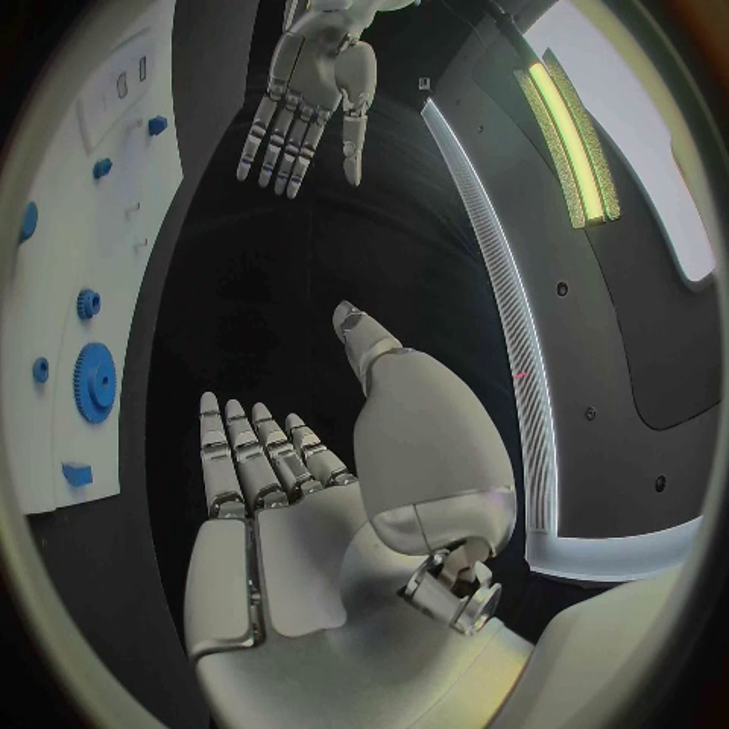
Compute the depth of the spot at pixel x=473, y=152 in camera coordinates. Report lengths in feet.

Roughly 4.2ft from the viewpoint.

